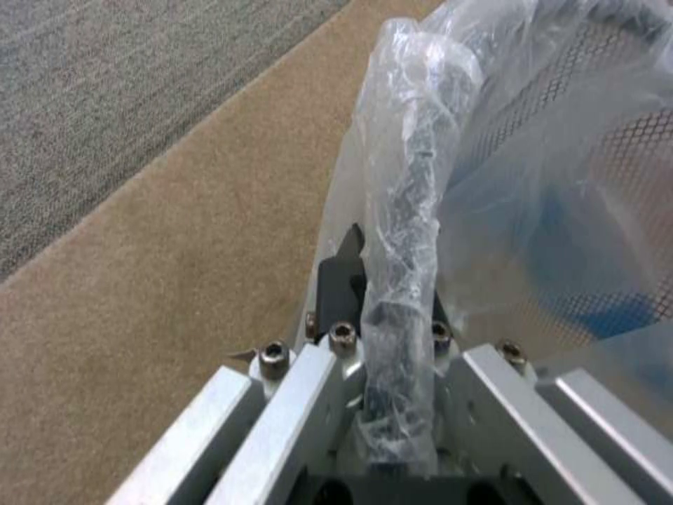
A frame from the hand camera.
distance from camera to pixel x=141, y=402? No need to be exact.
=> 299mm.
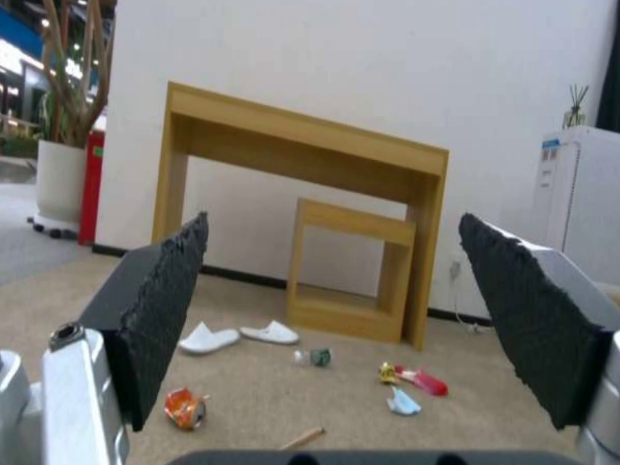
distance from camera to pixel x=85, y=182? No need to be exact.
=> 2136mm.
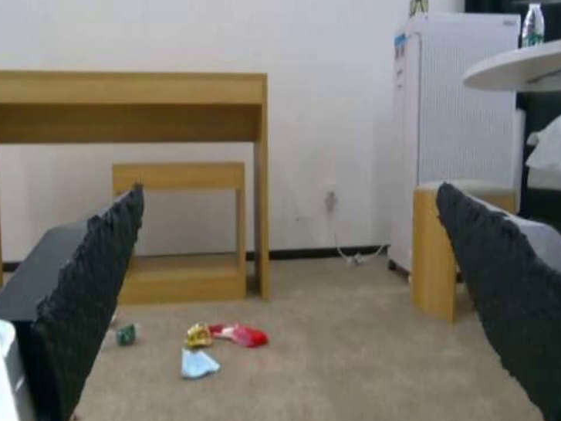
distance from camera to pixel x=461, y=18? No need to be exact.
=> 1794mm.
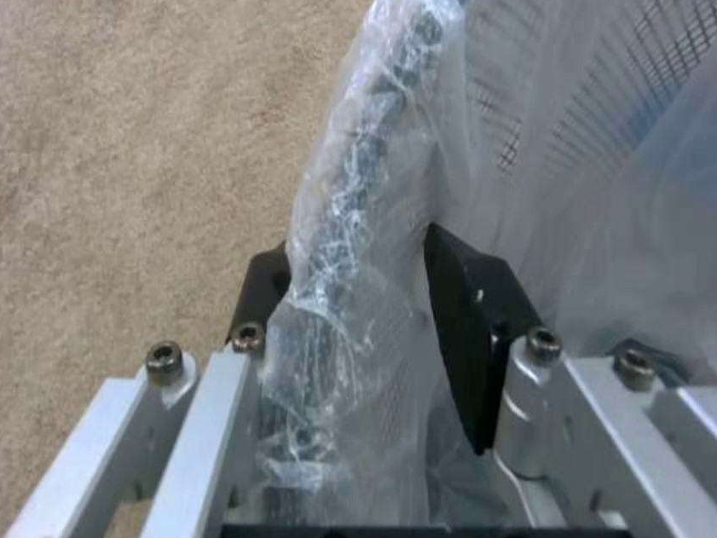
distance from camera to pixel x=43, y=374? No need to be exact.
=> 299mm.
